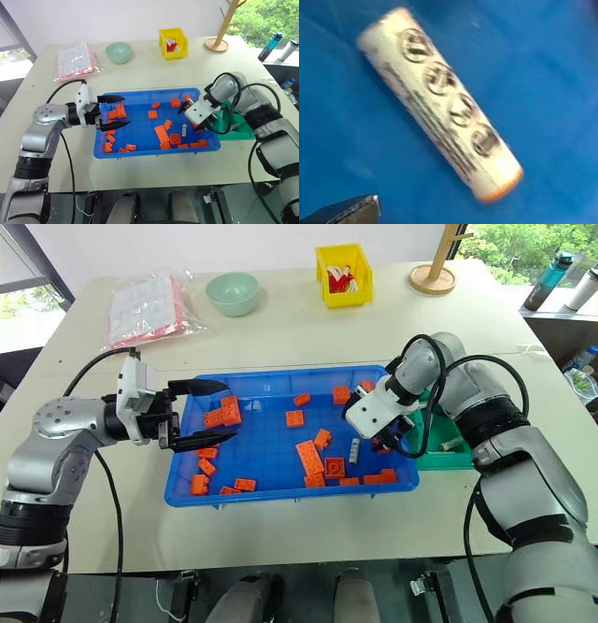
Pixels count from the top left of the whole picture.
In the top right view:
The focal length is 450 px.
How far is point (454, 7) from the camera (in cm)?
12.0
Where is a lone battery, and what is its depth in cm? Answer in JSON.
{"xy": [440, 104], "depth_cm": 11.5}
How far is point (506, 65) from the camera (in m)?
0.126
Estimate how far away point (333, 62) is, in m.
0.116
